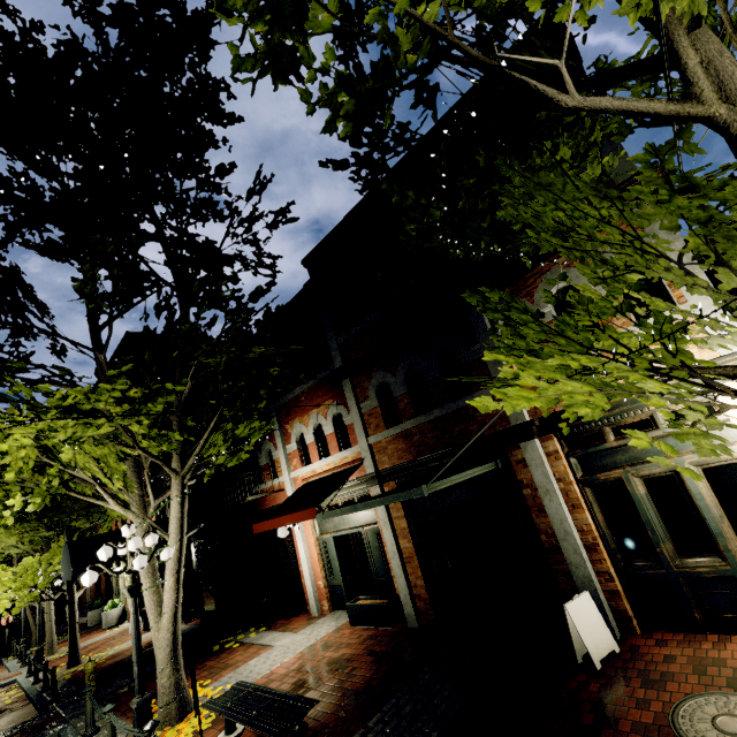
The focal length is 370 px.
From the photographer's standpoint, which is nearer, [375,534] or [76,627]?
[375,534]

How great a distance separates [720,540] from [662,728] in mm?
2517

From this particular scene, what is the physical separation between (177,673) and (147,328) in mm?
7397

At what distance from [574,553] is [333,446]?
22.1 ft

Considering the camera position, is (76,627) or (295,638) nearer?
(295,638)

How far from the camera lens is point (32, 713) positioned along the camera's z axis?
1031 cm

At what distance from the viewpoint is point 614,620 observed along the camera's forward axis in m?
5.69

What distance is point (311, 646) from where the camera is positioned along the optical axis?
881 cm

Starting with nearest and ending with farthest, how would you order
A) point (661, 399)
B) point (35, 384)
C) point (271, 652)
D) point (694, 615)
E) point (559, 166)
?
1. point (661, 399)
2. point (559, 166)
3. point (694, 615)
4. point (35, 384)
5. point (271, 652)

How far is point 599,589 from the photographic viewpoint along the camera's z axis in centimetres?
578

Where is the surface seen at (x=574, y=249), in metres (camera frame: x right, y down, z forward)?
(1.65, -0.96, 2.96)

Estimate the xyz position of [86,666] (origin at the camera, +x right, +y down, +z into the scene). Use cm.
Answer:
(-709, 749, 927)

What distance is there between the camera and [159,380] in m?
10.5

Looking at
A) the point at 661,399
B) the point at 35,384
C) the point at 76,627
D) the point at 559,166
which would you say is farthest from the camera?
the point at 76,627

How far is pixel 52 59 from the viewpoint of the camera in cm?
680

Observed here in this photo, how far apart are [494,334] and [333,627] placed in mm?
9659

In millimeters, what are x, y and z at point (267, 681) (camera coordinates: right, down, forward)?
(-2095, 6499, 7660)

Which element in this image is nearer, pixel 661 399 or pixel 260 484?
pixel 661 399

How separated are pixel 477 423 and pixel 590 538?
261 centimetres

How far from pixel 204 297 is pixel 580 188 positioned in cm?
603

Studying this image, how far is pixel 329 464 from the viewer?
36.4ft

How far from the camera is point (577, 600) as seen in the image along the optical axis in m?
5.41

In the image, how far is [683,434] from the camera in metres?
1.59
